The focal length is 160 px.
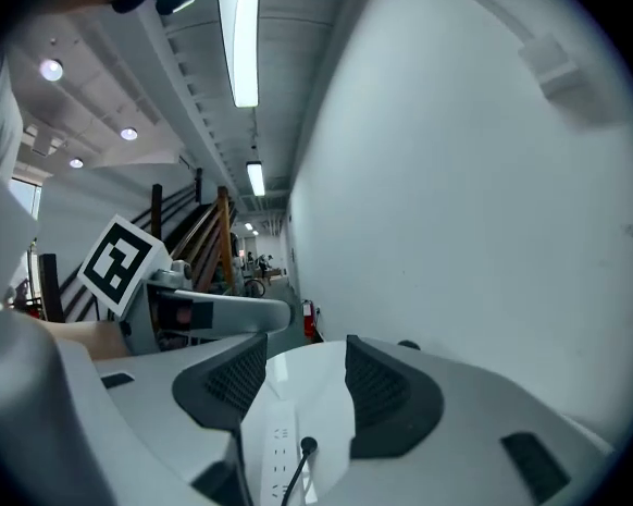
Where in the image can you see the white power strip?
(277, 454)

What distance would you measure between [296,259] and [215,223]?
5.005ft

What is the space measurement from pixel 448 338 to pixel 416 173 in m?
0.475

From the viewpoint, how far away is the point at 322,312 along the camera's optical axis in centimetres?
161.2

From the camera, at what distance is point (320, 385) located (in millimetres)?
328

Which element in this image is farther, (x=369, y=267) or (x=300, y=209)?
(x=300, y=209)

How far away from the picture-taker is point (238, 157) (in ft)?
6.799

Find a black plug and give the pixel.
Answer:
(306, 445)

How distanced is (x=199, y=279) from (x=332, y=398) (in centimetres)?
191.9

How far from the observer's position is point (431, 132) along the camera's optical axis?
333 mm

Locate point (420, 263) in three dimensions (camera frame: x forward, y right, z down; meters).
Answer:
(0.453, 0.315, 0.032)

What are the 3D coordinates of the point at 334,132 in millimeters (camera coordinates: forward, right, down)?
(915, 120, -772)

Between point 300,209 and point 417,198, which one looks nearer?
point 417,198

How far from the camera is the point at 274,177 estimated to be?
291.5 cm

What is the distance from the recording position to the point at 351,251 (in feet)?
2.984

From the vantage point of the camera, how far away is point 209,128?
1.393 meters

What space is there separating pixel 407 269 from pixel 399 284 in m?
0.070

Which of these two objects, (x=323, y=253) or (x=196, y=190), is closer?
(x=323, y=253)

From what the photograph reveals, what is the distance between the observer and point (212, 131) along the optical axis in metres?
1.445
